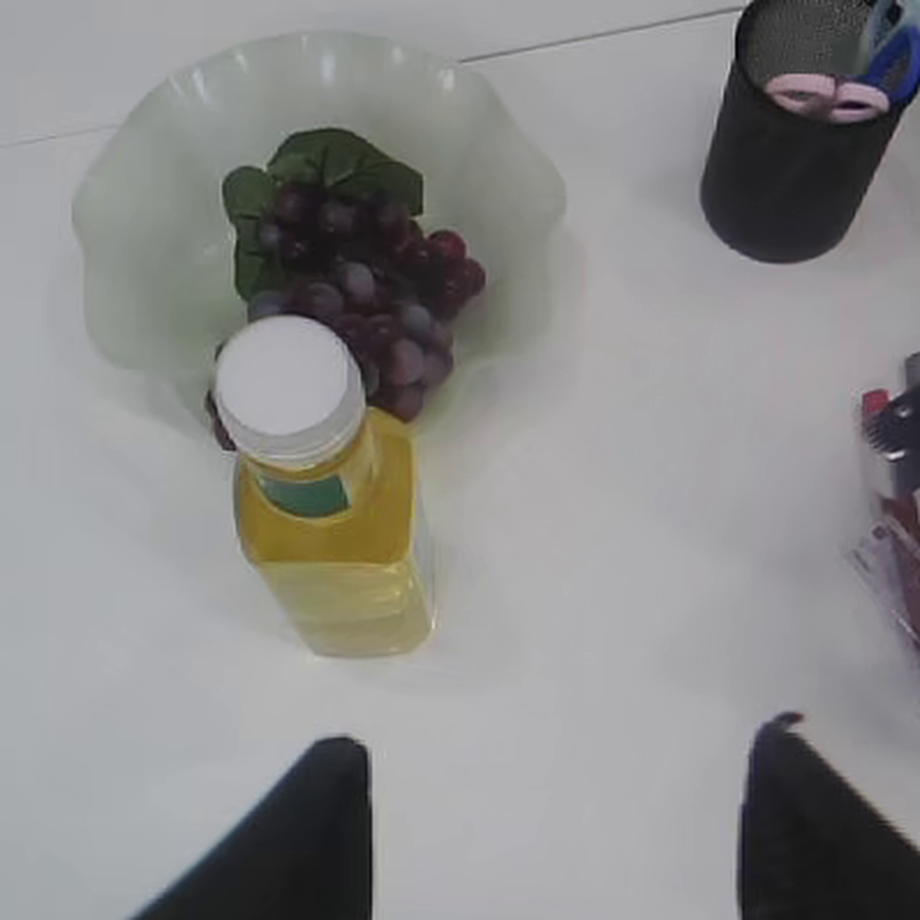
In the gripper's frame of reference, is the pen holder at (789, 165) up or down from the jaws' axis, and how much?
[a] down by 0.037 meters
[b] up by 0.037 meters
-> b
what's the side-to-side gap from the fingers to the pen holder at (789, 165)
[a] left by 0.106 meters
[b] right by 0.106 meters
-> b
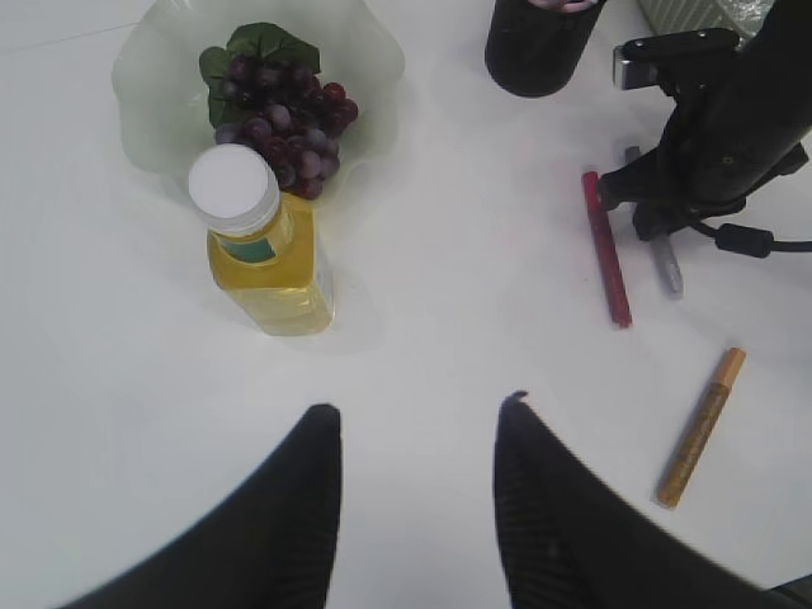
what's the side-to-side gap from the fingers to the gold glue pen at (700, 425)
[a] left by 0.205 meters
[b] right by 0.205 meters
-> b
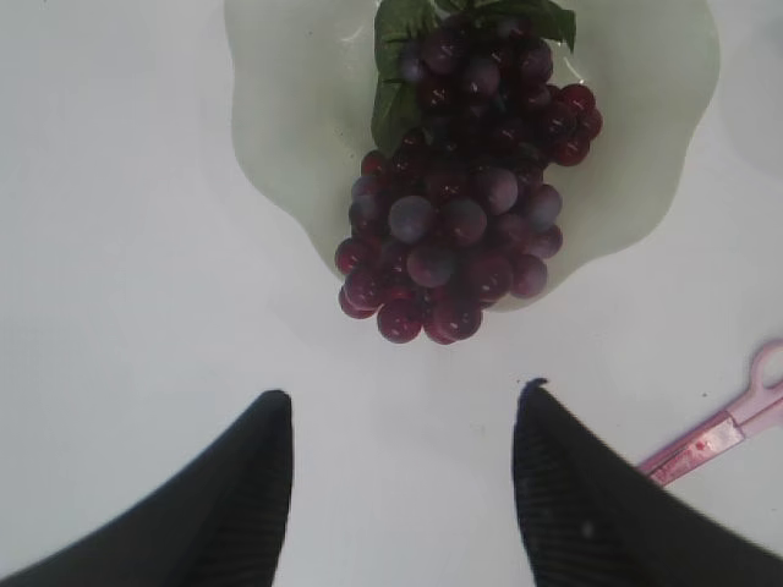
what's the side-to-side gap from the fingers to the plate at (282, 110)
[a] left by 0.056 meters
[b] right by 0.056 meters
-> a
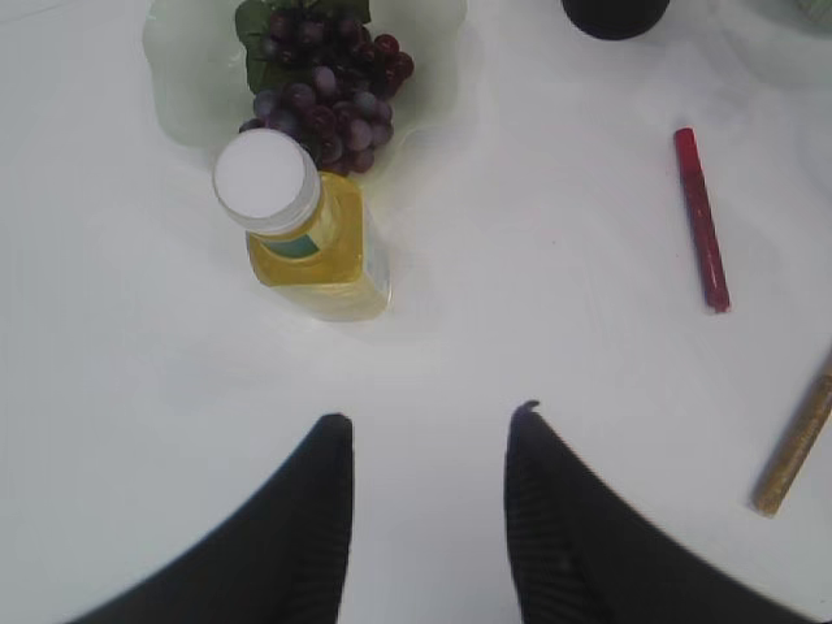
what's the side-to-side gap from the fingers to the red pen at (701, 219)
[a] right by 0.187 meters
[b] left by 0.187 meters
-> a
